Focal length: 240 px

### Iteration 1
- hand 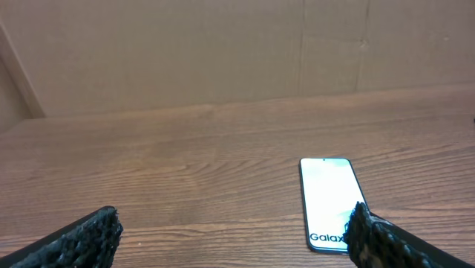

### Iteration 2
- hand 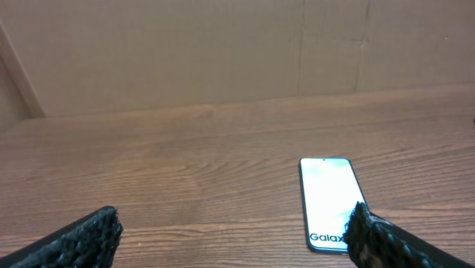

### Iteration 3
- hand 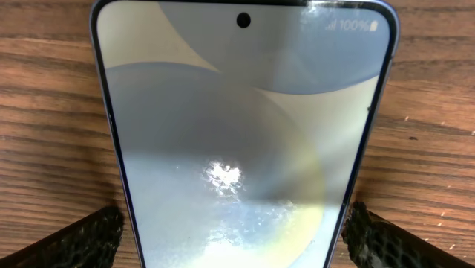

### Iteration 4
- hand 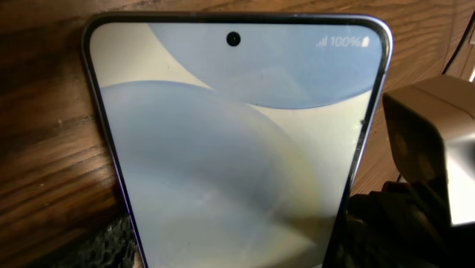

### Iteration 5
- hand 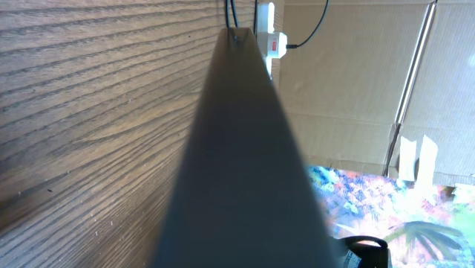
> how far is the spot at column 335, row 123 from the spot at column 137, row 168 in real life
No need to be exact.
845 millimetres
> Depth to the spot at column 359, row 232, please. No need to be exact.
1007 millimetres
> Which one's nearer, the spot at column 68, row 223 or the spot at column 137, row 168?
the spot at column 68, row 223
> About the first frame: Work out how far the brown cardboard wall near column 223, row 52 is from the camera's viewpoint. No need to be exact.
529 millimetres
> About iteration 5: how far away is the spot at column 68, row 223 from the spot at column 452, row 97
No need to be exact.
1025 millimetres
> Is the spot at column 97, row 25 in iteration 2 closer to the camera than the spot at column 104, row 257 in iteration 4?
no
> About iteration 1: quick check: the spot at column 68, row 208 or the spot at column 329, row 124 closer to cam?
the spot at column 68, row 208
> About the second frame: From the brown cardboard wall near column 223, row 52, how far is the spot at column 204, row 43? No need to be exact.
42 millimetres
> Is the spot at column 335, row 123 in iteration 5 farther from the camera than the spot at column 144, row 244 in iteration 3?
yes
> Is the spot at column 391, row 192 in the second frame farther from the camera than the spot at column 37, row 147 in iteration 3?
yes
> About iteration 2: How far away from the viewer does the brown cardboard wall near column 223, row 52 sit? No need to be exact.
529 millimetres
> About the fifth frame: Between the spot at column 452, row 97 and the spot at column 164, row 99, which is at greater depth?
the spot at column 452, row 97
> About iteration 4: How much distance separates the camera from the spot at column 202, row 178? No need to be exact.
81 millimetres
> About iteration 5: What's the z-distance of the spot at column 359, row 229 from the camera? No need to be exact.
1003 millimetres
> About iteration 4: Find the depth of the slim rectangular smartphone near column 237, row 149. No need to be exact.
76 millimetres
